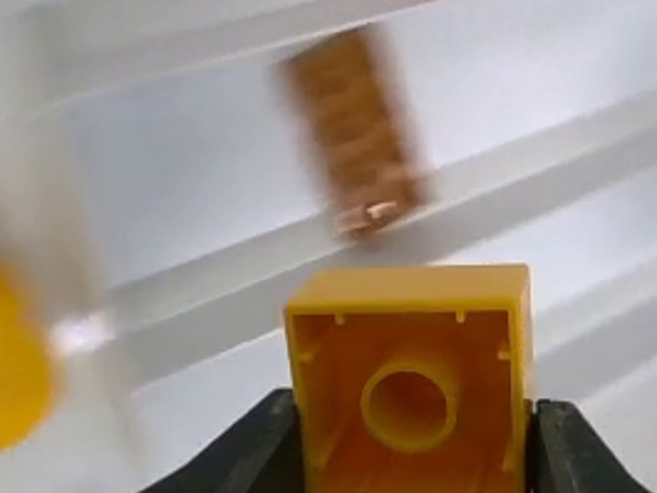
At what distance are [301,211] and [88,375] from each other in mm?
80

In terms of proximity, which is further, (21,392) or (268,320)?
(268,320)

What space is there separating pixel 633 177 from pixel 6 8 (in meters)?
0.245

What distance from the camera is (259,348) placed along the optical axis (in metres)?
0.318

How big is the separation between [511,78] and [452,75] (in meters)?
0.026

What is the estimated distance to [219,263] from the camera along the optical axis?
0.986 feet

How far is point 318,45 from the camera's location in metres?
0.292

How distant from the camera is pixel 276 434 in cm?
12.6

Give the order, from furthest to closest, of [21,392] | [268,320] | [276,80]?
[268,320] > [276,80] > [21,392]

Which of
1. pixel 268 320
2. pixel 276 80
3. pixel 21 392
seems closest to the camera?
pixel 21 392

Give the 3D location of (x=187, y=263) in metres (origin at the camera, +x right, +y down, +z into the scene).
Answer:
(-0.041, 0.006, 0.295)

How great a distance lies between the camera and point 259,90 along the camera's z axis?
0.290 metres

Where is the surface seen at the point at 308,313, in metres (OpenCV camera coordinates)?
(-0.002, 0.009, 0.129)

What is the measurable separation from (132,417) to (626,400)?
0.786 feet

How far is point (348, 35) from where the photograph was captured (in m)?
0.291

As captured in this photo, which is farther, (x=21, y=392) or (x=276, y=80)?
(x=276, y=80)

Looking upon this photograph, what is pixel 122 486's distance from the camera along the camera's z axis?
309 millimetres

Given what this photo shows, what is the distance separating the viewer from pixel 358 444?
0.134 meters

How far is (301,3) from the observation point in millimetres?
289

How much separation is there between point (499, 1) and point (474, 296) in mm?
222

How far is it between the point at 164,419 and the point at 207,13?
0.123 metres

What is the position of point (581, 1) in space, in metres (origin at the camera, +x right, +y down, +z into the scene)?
(0.090, -0.087, 0.344)
